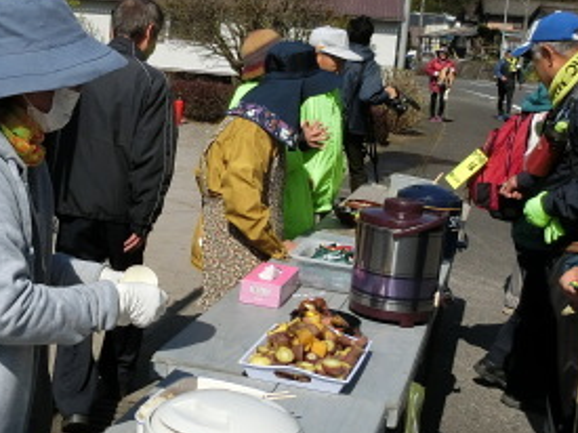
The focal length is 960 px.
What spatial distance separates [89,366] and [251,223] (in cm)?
125

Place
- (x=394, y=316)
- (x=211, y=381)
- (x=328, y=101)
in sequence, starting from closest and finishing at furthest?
(x=211, y=381), (x=394, y=316), (x=328, y=101)

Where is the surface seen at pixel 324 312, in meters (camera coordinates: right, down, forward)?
(0.11, 0.30, 3.09)

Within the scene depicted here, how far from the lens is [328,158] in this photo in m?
4.95

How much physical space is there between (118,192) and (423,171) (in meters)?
10.9

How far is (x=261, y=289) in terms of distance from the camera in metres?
3.34

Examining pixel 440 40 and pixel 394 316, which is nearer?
pixel 394 316

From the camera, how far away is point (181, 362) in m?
2.70

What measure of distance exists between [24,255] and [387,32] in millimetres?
46642

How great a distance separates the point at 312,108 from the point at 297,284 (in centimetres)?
142

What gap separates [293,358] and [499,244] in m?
7.64

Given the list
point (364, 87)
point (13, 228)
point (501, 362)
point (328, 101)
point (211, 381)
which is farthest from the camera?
point (364, 87)

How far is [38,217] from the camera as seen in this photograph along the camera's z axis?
2.10 m

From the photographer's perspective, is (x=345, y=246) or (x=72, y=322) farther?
(x=345, y=246)

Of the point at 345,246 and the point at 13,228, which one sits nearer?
the point at 13,228

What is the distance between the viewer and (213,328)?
301 centimetres

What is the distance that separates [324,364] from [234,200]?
1.29 metres

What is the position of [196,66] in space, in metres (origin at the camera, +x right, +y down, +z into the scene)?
(-3.38, -5.47, 34.67)

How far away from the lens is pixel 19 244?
1.85 m

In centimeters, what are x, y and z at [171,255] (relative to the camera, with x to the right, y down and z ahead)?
(-103, 34, 835)

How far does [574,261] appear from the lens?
3.09 meters

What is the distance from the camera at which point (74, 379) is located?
4.47 m

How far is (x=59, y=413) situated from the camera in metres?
4.59
